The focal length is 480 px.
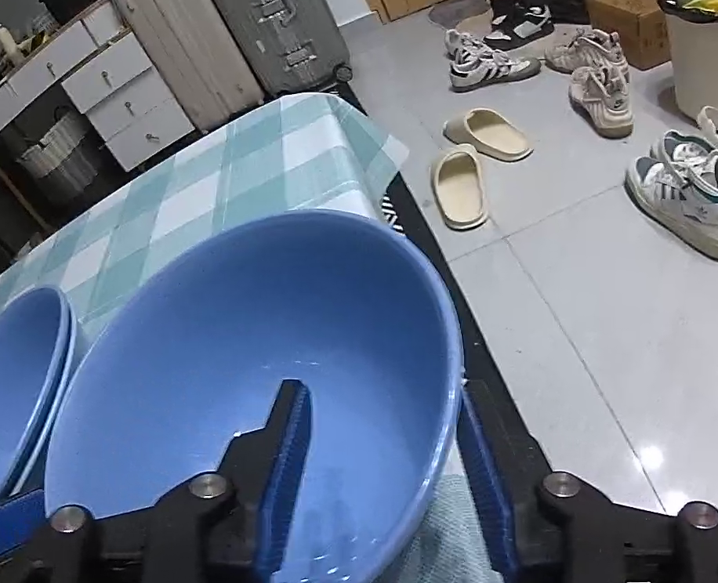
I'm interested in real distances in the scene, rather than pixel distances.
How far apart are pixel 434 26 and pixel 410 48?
24.9 centimetres

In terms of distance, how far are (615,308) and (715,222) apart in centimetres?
24.7

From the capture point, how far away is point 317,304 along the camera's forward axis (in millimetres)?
218

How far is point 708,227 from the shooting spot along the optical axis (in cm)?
68.3

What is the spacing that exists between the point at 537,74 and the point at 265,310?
144.3 centimetres

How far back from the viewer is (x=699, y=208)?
2.242ft

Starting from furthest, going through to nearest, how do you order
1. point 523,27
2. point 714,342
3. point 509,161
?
point 523,27 → point 509,161 → point 714,342

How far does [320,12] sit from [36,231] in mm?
1817

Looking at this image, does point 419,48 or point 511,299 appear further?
point 419,48

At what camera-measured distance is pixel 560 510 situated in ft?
0.235

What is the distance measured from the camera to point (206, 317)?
0.754ft

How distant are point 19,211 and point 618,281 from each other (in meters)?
2.624

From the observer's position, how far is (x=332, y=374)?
0.213m

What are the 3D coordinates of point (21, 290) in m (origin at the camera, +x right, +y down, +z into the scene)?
(-0.505, 0.003, 0.587)

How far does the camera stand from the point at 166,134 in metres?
1.887

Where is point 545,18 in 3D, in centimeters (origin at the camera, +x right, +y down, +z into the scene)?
(67.9, -100.3, 145.9)

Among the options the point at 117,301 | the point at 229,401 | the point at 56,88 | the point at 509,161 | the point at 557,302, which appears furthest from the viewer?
the point at 56,88

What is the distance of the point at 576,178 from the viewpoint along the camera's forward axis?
0.983 metres

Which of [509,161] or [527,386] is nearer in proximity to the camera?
[527,386]

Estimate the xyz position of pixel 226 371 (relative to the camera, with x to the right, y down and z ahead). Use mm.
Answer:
(-65, 39, 228)

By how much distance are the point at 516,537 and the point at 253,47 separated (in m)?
1.985

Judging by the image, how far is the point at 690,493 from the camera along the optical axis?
50.7 cm
